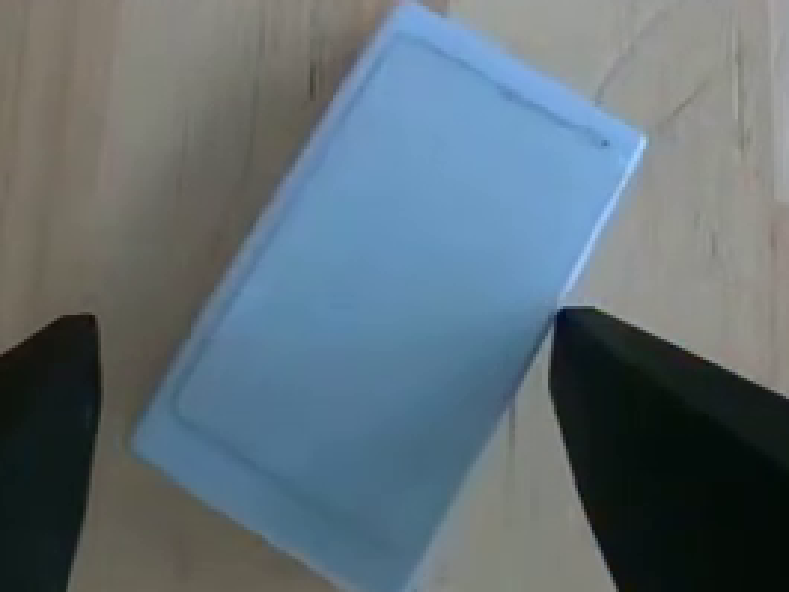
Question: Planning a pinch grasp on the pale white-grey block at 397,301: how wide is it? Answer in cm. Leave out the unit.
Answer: 3.4

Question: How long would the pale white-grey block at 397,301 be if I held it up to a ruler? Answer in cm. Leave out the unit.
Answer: 6.2

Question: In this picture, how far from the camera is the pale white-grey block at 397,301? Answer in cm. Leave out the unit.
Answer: 10.9

